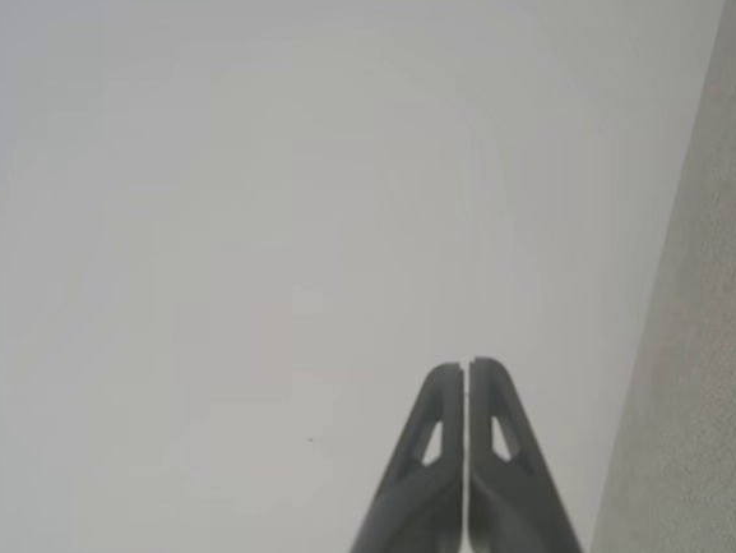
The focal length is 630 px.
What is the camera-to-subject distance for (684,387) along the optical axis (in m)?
0.353

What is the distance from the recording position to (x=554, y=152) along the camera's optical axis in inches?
20.14

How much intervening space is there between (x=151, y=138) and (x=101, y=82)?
5.4 centimetres

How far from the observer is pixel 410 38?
0.487 metres

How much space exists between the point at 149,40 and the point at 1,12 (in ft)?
0.361

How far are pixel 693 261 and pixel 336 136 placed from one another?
0.970ft

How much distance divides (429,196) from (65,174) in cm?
29.9

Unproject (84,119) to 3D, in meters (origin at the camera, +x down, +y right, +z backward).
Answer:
(-0.125, -0.222, -0.534)

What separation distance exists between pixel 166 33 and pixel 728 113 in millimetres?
403

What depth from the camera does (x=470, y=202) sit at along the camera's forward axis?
536mm

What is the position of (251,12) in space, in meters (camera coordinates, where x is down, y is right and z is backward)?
(-0.199, -0.086, -0.491)

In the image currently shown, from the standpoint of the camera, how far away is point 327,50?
496 mm

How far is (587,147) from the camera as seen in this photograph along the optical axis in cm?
50.7

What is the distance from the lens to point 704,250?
0.329 m

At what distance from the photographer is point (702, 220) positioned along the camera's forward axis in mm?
336

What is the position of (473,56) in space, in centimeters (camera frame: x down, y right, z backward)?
(-17.1, 8.3, -48.7)

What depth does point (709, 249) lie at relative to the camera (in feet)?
1.054
